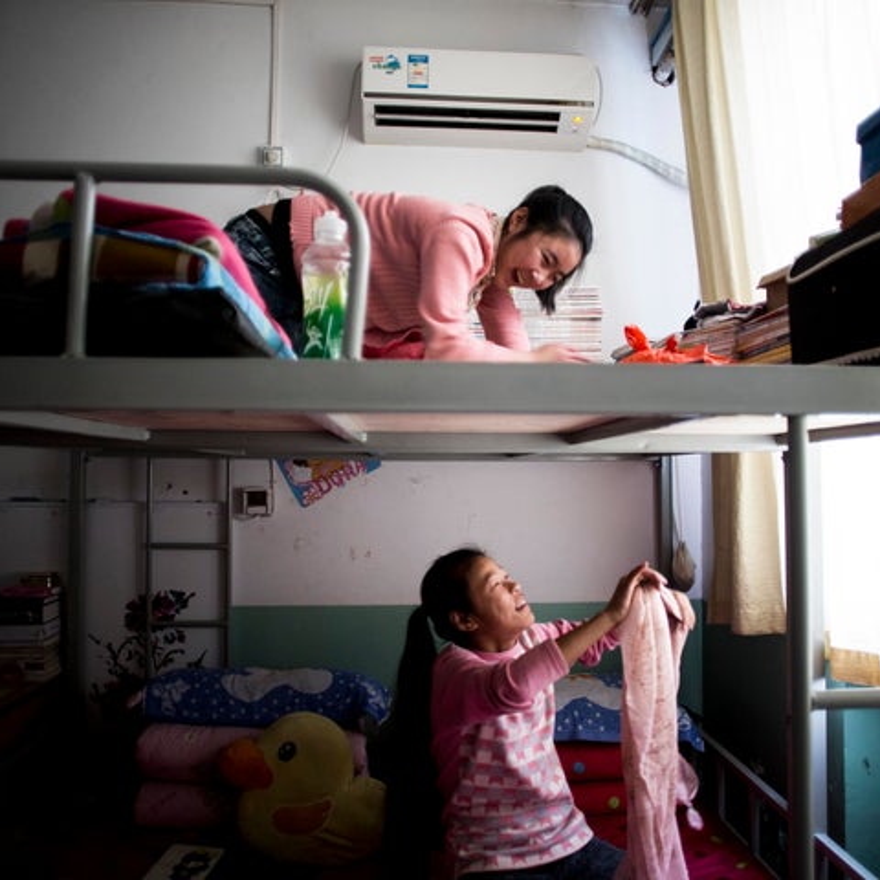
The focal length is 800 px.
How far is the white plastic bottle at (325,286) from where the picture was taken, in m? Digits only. 1.309
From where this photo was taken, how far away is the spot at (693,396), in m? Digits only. 1.071
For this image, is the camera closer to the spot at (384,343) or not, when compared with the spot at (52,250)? No.
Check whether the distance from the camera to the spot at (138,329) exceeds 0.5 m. Yes.
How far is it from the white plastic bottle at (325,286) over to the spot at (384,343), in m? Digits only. 0.489
